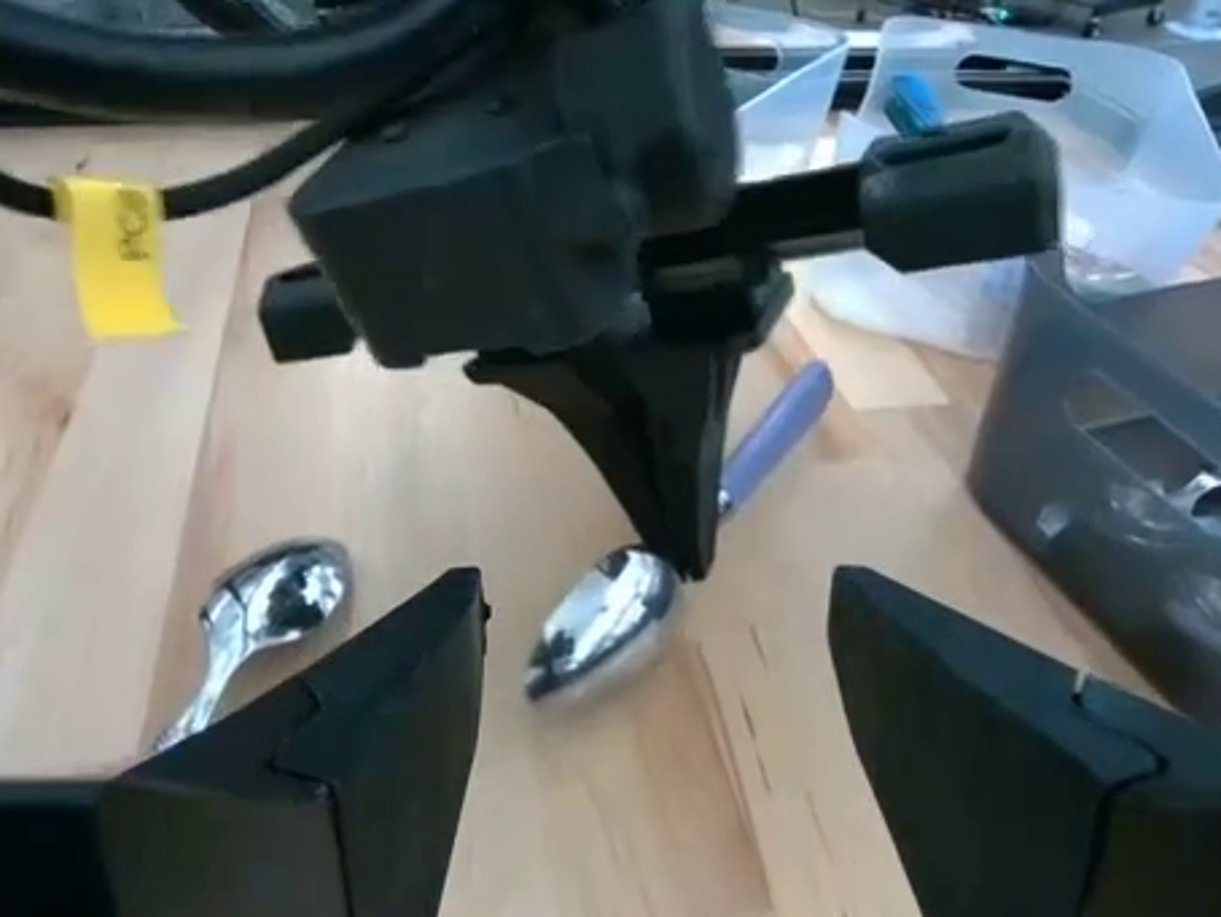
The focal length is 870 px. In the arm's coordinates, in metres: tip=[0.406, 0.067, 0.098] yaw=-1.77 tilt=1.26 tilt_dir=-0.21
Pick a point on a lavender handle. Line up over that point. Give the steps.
Lavender handle: pixel (773, 428)
Where the gripper would land: below the picture
Error right in the picture ≈ 0.054 m
Error up in the picture ≈ 0.154 m
Picture right, in the arm's axes = (cos(yaw), sin(yaw)) = (cos(-1.77), sin(-1.77)) = (-0.198, -0.980)
Picture up, in the arm's axes = (-sin(yaw), cos(yaw)) = (0.980, -0.198)
Move = error right · picture right + error up · picture up = 0.054 · (-0.198, -0.980) + 0.154 · (0.980, -0.198) = (0.140, -0.083) m
New position = tip + move = (0.406, 0.067) + (0.140, -0.083) = (0.546, -0.016) m
Length of the move = √(0.140² + (-0.083)²) = 0.163 m
Lined up before moving (within 0.02 m)? 0.163 ≥ 0.02, so no
